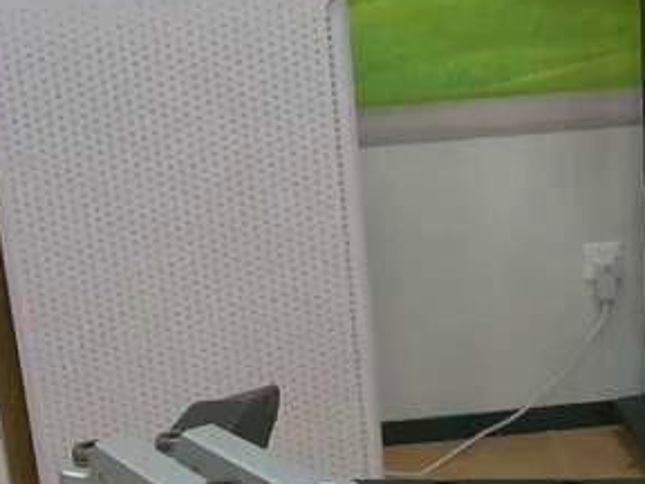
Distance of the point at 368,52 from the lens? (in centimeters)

183.9 centimeters

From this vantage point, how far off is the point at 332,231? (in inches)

55.3 inches

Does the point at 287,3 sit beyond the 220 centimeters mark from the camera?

no

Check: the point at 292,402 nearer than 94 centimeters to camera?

no

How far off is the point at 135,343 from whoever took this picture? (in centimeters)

146.5 centimeters

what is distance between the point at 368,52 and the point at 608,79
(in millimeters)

521 millimeters

